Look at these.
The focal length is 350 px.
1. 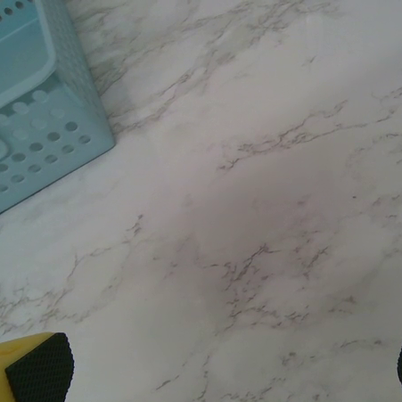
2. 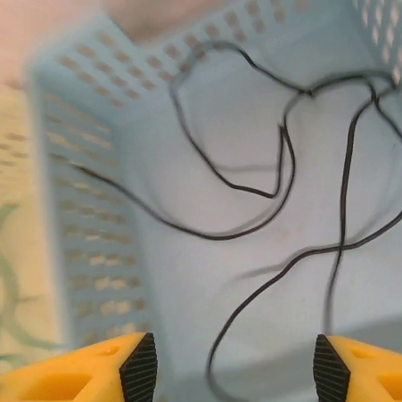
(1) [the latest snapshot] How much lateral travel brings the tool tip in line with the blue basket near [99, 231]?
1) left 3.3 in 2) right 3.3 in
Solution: 1) left 3.3 in
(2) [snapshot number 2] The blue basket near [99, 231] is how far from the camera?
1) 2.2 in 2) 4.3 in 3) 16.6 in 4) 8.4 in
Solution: 4) 8.4 in
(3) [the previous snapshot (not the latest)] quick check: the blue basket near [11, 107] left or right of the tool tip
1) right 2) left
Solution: 2) left
